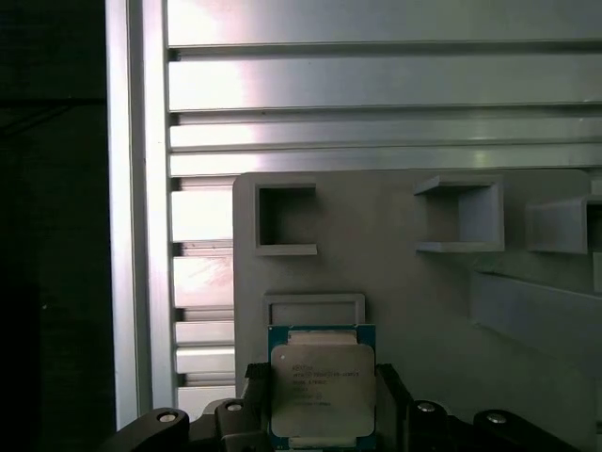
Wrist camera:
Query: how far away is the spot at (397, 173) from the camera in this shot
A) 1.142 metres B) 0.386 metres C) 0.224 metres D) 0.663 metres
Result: C
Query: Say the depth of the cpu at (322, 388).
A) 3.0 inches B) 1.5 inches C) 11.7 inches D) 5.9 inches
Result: D
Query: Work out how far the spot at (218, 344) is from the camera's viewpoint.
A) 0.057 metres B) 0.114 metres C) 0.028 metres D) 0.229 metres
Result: D
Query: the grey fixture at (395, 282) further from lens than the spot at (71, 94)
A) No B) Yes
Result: A
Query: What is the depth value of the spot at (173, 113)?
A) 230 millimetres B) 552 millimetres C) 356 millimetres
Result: A
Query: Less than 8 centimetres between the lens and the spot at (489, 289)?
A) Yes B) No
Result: B
